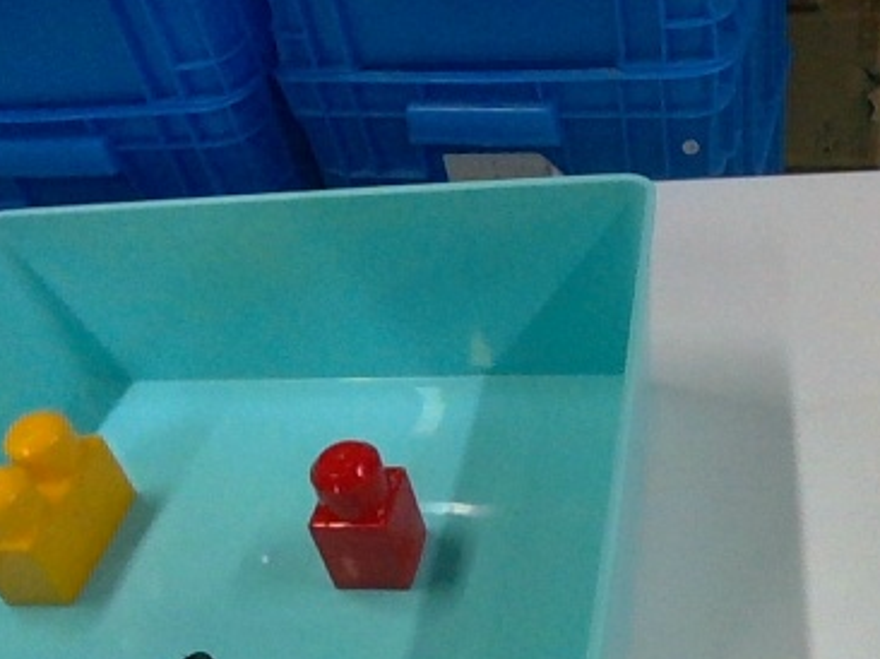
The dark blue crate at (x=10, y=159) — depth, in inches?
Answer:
28.3 in
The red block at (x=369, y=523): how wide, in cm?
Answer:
3.9 cm
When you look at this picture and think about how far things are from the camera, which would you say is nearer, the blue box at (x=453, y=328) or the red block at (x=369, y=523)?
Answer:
the red block
